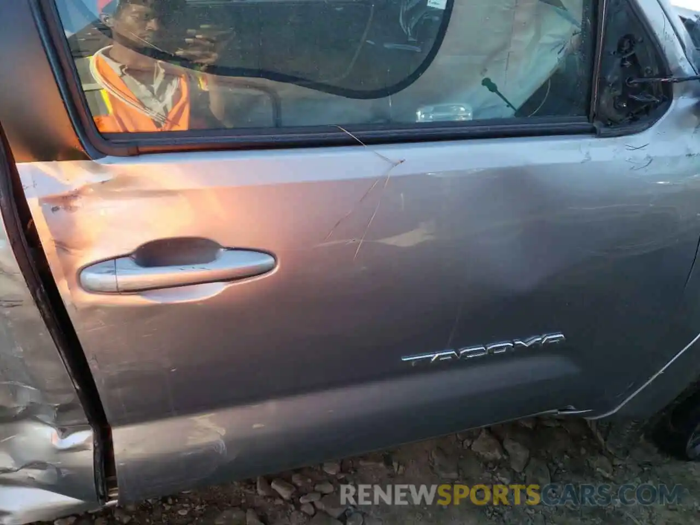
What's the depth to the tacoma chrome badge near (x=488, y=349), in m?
1.157
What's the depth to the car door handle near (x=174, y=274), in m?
0.963
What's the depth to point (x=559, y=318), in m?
1.165
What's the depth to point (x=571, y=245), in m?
1.105
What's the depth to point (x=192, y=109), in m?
1.010
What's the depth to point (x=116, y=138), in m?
0.957
